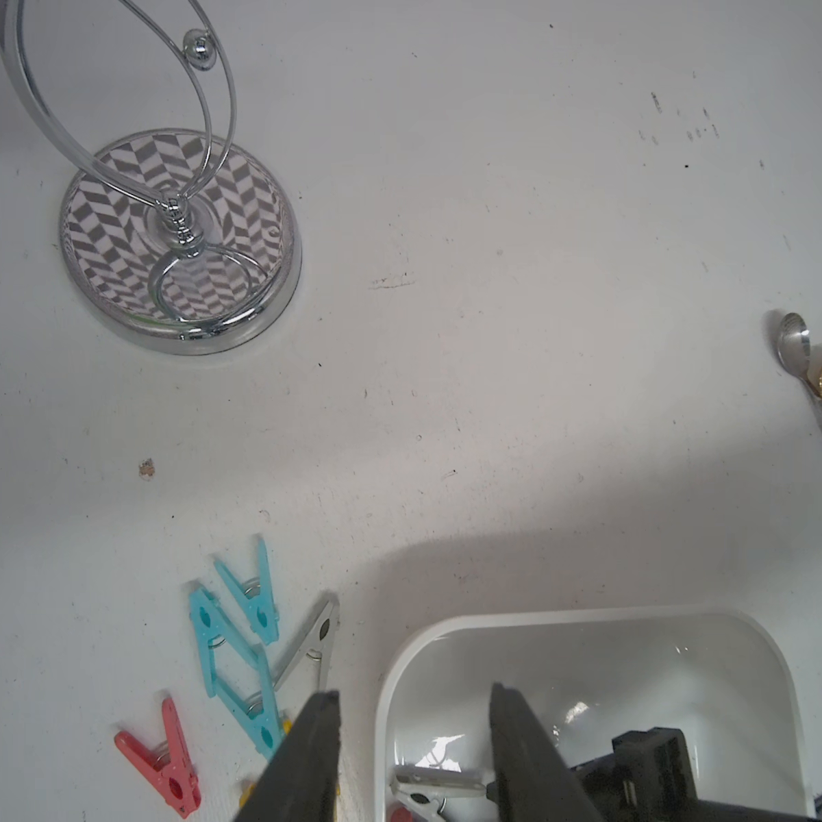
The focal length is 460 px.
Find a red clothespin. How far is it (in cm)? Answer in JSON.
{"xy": [168, 772], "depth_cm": 25.3}
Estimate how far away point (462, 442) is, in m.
0.34
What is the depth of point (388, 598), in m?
0.30
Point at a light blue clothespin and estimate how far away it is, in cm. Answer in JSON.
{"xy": [259, 717], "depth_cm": 26.7}
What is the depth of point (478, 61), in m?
0.42
